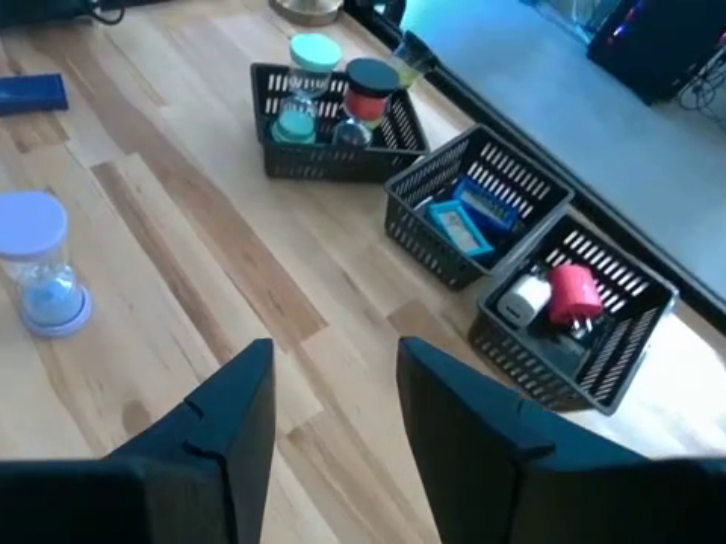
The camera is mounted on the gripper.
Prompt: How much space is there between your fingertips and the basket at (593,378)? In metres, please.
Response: Something like 0.346m.

